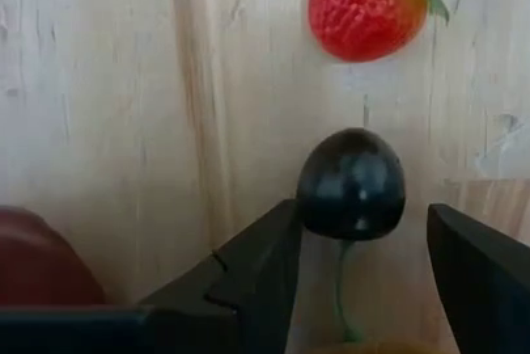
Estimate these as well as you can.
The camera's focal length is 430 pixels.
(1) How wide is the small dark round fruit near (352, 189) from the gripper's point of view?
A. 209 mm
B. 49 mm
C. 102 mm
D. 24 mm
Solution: D
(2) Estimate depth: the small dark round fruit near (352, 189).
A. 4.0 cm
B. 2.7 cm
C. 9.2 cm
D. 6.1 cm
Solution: C
